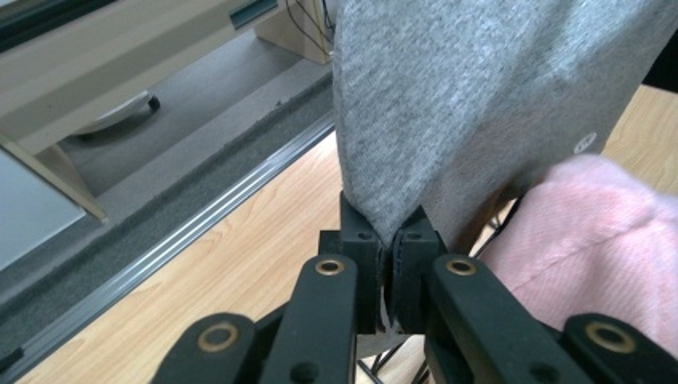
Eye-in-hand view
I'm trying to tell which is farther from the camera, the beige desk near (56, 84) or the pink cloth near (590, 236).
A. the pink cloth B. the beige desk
B.
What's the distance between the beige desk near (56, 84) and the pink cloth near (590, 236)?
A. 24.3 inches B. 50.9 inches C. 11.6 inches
B.
